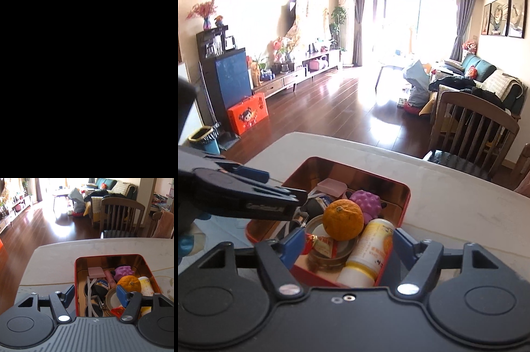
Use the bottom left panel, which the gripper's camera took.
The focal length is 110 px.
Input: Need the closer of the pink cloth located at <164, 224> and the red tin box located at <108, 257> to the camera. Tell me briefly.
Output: Closer: the red tin box
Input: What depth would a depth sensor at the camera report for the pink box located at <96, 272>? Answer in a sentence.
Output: The camera is 0.274 metres from the pink box located at <96, 272>.
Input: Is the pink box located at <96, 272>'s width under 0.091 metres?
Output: yes
